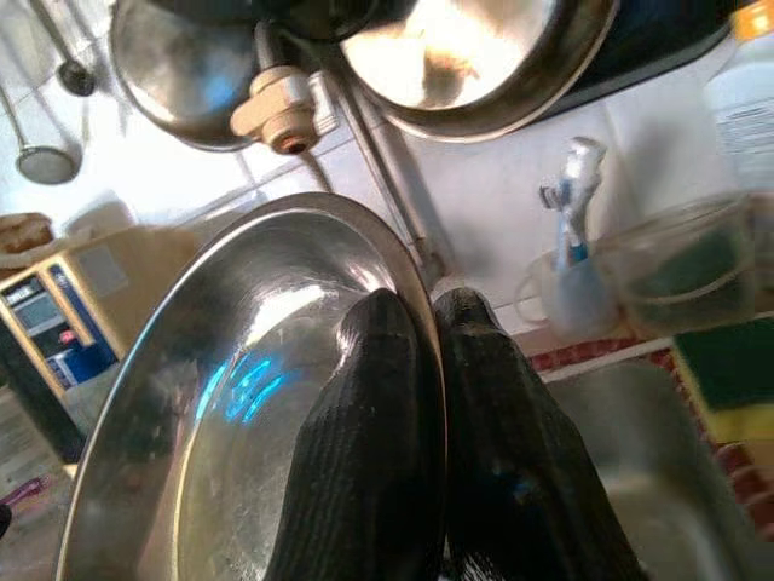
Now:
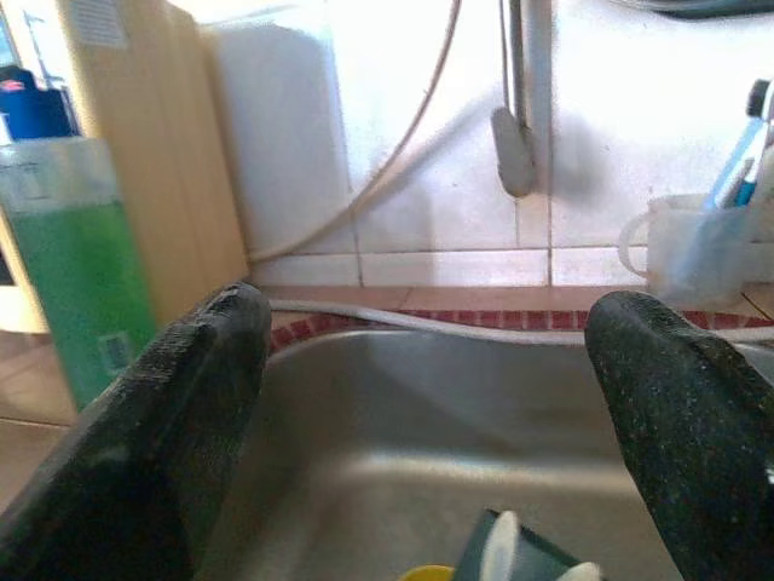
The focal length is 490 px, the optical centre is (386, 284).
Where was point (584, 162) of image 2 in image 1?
[475, 246]
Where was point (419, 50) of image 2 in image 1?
hidden
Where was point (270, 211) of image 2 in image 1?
hidden
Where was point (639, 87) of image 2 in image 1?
[491, 185]
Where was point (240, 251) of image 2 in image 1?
hidden
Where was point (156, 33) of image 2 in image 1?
[146, 260]
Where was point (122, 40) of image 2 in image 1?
[125, 280]
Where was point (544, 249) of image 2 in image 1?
hidden
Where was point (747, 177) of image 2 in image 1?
[573, 243]
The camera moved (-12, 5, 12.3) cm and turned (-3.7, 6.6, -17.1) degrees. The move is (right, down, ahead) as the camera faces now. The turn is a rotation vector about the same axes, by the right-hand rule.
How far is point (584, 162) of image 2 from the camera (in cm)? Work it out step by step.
Same point in image 1: (475, 246)
Lens distortion: small
Corrected for the turn = (475, 246) rotated by (3.7, -6.6, 17.1) degrees = (431, 235)
Shift in x = 431 − 584 = -153 px
Pixels from centre = 431 − 386 = 45 px
Depth = (focal length × move right − pixels from centre × move ahead) ÷ shift = (490 × (-12) − 45 × 12.3) ÷ (-153) = (-5880 − 553.5) ÷ (-153) = -6433.5 ÷ (-153) = 42.0 cm
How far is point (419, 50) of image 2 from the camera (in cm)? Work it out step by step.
Same point in image 1: hidden, so can't triangulate
Depth ≈ 42.7 cm
